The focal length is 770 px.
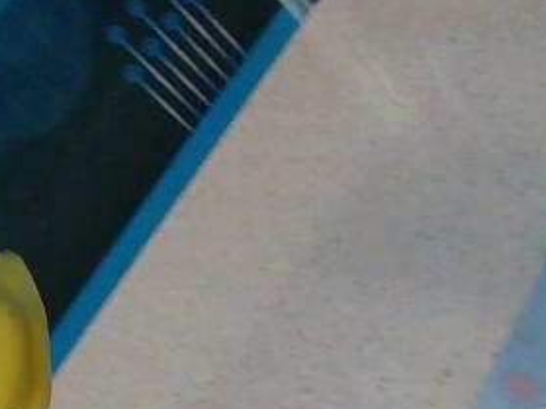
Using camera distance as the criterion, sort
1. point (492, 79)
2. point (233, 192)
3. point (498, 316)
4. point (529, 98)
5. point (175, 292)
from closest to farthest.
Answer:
point (498, 316), point (529, 98), point (492, 79), point (175, 292), point (233, 192)

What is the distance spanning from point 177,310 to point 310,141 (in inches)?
7.29

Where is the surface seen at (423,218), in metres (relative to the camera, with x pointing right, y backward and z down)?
(0.097, -0.523, 0.010)

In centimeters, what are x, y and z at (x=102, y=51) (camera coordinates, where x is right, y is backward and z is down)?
(-17.8, -80.2, -15.9)

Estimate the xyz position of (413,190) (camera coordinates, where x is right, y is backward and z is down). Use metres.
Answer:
(0.095, -0.549, -0.008)

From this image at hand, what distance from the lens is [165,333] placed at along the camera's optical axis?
2.064ft

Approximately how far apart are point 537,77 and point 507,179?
8.7cm

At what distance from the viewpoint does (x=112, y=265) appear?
2.642 feet

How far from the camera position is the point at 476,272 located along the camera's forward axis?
46.4 cm

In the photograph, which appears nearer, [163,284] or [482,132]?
[482,132]

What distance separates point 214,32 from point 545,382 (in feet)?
2.15

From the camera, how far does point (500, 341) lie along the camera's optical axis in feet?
1.38

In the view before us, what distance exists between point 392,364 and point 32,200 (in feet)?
1.49

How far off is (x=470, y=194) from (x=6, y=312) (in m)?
0.44

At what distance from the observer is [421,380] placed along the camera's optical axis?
1.430 feet

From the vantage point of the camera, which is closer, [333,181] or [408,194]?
[408,194]

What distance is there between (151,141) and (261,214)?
23.8 cm

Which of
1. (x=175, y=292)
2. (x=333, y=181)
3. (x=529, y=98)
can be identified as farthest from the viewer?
(x=175, y=292)

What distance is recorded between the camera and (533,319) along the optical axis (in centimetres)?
32.3

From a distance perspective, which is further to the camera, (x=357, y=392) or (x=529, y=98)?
(x=529, y=98)

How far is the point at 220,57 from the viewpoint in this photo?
2.914 feet

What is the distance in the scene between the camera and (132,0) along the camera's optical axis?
0.82 metres

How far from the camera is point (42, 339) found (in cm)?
10.4
